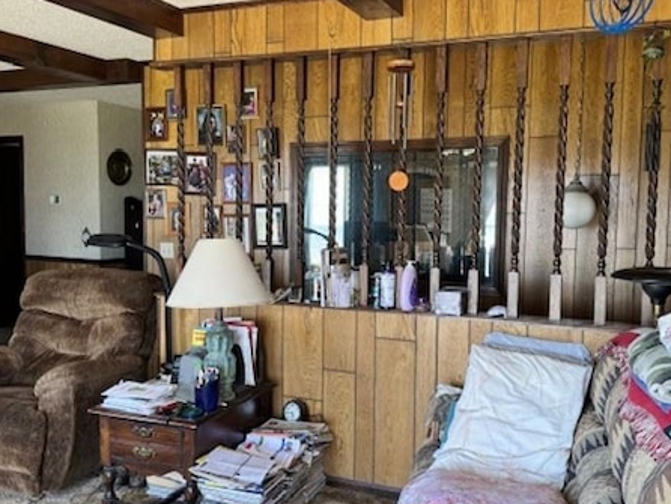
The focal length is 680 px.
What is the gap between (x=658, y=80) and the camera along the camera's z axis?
2.86 meters

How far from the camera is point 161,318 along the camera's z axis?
3575 mm

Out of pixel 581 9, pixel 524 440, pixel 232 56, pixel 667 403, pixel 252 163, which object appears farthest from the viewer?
pixel 252 163

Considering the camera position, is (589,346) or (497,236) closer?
(589,346)

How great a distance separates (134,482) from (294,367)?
0.93 meters

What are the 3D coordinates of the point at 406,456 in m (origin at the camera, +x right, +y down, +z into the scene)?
(0.33, 0.94, 3.09)

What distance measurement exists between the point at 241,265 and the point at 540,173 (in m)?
1.95

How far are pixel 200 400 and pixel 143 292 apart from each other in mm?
985

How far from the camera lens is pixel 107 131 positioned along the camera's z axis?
6455 millimetres

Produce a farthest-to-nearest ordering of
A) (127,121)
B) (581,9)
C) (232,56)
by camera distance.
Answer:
1. (127,121)
2. (232,56)
3. (581,9)

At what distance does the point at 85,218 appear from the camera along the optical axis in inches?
254

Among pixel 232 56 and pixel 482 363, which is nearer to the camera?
pixel 482 363

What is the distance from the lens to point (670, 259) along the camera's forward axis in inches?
142

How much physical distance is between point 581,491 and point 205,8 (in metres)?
2.79

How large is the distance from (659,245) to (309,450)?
2190mm

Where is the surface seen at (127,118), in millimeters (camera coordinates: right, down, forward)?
(-2045, -1314, 6723)

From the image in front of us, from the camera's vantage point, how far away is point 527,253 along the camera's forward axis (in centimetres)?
393

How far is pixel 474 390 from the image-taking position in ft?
8.26

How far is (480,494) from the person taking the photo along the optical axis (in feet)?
6.62

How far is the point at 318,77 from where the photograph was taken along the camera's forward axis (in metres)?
4.17

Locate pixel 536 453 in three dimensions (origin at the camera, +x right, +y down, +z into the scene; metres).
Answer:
(0.69, 0.70, 2.31)

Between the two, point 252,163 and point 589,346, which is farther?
point 252,163

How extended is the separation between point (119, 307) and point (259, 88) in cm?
162
